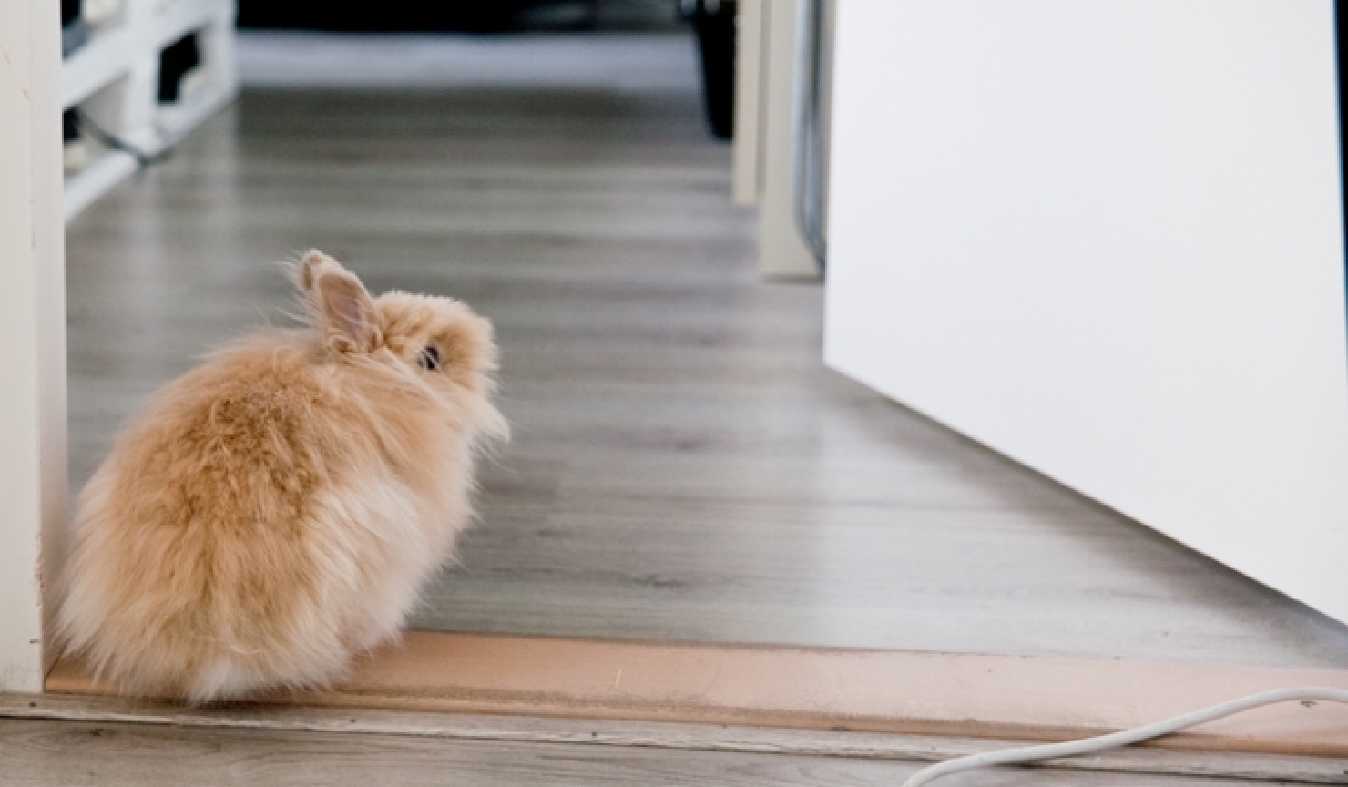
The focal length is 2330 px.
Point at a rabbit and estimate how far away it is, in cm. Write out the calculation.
Pixel: (283, 496)
Endpoints: (97, 674), (479, 317)
Size in pixels = √((479 - 97)² + (674 - 317)²) = 523 px
Real size ≈ 25.0 cm
Distance from the camera = focal length × real size / size in pixels = 2330 × 25.0 / 523 = 111.4 cm
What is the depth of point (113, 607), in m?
1.10
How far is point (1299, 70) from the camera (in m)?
1.24
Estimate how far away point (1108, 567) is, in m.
1.38
